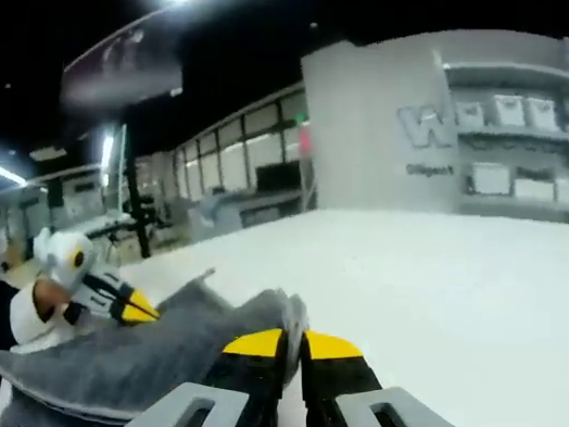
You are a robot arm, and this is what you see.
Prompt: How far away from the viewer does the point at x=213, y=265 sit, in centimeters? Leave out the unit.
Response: 47.3

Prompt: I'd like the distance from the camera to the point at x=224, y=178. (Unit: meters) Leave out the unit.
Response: 5.103

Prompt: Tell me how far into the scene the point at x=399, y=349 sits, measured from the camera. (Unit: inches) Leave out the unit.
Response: 6.8

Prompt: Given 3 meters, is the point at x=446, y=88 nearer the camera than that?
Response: Yep

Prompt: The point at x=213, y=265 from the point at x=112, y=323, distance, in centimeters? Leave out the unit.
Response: 26.7

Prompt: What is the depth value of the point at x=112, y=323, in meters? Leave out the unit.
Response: 0.221

